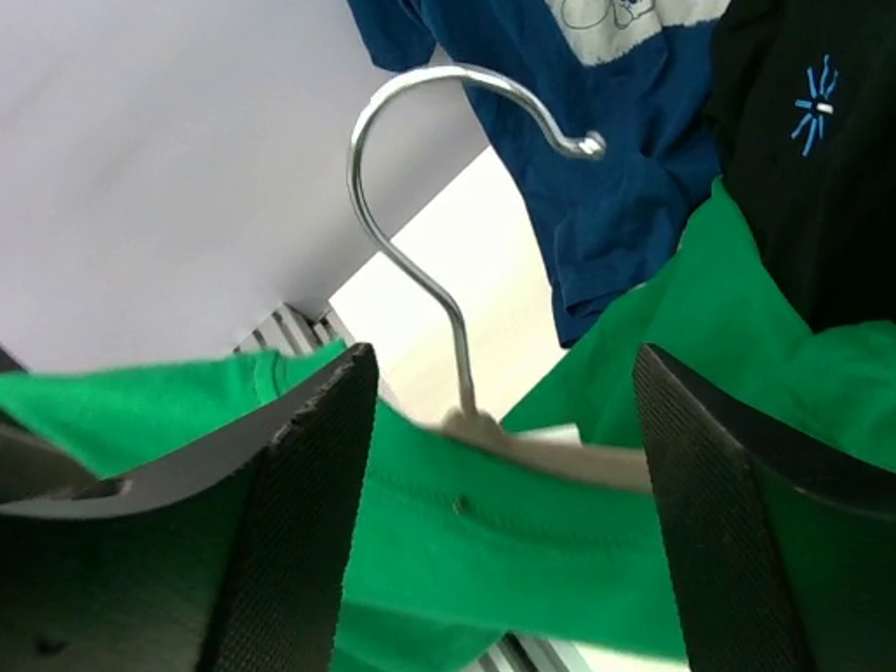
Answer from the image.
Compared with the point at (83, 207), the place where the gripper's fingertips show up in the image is lower.
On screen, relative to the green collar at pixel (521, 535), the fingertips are higher.
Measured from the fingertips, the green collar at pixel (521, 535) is 4.7 cm away.
